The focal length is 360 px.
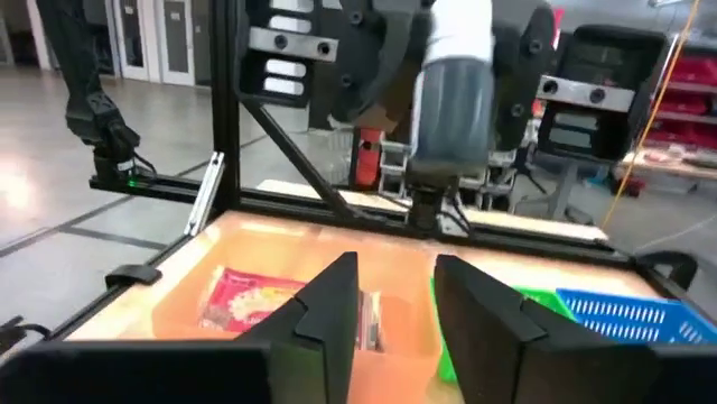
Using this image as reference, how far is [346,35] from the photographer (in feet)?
0.503

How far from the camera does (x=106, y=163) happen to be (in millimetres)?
668

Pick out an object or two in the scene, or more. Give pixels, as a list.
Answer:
- bottle [453, 101]

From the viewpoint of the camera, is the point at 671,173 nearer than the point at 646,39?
No

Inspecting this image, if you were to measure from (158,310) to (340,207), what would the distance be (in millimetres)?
372

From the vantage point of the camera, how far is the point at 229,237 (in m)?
0.449

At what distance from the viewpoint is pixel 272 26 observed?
16.8 cm

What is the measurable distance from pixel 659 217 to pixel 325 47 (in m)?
4.026

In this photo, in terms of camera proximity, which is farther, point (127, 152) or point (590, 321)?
point (127, 152)

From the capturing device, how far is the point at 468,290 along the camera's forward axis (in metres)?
0.078

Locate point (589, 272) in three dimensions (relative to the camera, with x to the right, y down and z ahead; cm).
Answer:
(37.2, 11.0, 57.8)

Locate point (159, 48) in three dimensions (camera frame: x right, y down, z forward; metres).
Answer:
(-2.731, -2.115, 4.877)

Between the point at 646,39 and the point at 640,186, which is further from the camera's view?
the point at 640,186

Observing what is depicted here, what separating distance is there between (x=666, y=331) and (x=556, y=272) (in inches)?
6.35

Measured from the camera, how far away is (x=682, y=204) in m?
3.559

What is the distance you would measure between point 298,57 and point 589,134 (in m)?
0.145

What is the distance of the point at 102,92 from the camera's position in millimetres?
641

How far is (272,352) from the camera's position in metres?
0.035
